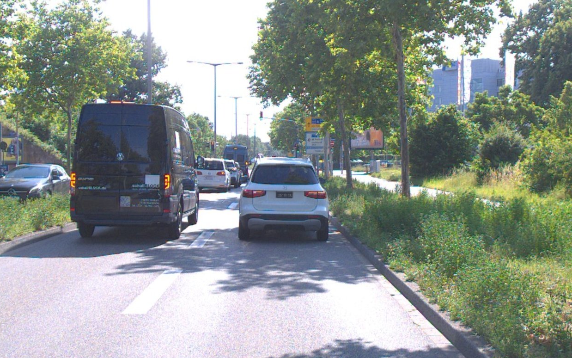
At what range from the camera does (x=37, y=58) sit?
48865 mm

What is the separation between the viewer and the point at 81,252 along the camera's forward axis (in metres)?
12.7

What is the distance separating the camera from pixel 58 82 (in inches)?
1933

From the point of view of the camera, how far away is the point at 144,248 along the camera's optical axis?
1349cm

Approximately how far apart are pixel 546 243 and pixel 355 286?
12.5 feet

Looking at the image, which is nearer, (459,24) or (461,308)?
(461,308)

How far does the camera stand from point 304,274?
10.4m

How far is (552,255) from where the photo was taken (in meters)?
11.5

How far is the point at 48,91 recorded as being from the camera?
181 feet

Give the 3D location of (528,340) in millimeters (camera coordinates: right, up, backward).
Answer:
(1811, -1149, -5574)

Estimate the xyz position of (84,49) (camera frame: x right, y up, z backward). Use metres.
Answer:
(-13.04, 7.98, -48.43)

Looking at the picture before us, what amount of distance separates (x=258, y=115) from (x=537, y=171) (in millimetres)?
41601

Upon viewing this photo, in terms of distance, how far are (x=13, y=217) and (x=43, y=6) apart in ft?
128

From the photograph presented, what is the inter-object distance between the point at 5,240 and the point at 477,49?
1551cm

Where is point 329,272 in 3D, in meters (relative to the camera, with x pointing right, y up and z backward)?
(0.62, -1.28, -10.69)

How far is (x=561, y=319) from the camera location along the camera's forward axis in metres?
6.06

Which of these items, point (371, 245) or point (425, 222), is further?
point (371, 245)

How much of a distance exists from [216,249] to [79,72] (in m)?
37.6

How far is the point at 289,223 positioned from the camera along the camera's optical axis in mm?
14289

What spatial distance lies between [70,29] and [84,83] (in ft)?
16.5

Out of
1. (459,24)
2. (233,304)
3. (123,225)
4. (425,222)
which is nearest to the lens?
(233,304)

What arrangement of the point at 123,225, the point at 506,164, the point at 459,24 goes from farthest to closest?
1. the point at 506,164
2. the point at 459,24
3. the point at 123,225

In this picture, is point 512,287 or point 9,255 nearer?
point 512,287
